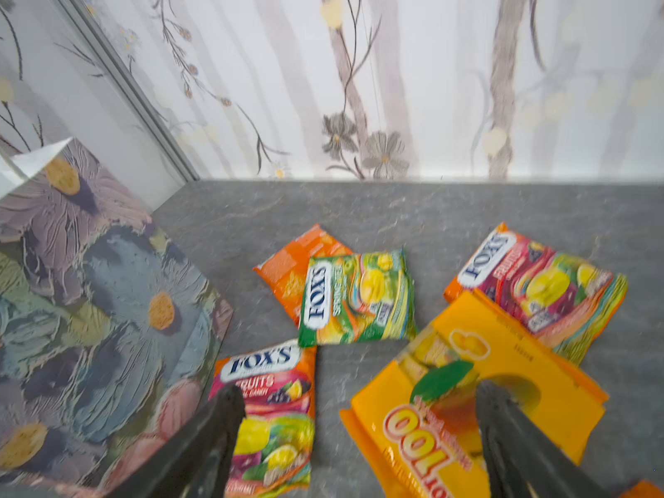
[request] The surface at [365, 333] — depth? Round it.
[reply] 33 centimetres.
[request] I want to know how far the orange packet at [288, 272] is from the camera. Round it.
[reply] 43 centimetres.
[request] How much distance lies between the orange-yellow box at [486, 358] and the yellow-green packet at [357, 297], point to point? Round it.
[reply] 16 centimetres.
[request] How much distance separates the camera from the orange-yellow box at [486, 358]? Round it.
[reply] 24 centimetres.
